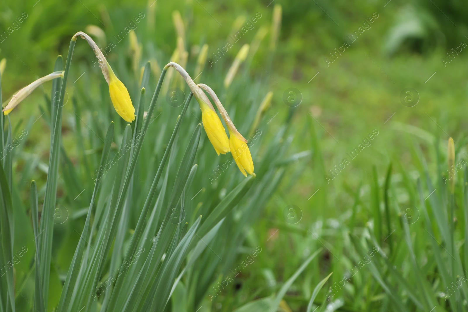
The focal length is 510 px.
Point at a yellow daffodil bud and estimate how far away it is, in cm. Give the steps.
Location: (234, 137)
Edge pixels: (205, 84), (251, 174)
Apparent size = √((251 - 205)² + (174 - 84)²) = 101 px
True size ≈ 8.0 cm
Depth = focal length × true size / apparent size = 510 × 8.0 / 101 = 40.4 cm
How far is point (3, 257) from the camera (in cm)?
45.0
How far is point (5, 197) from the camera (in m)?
0.428
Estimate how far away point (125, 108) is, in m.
0.400
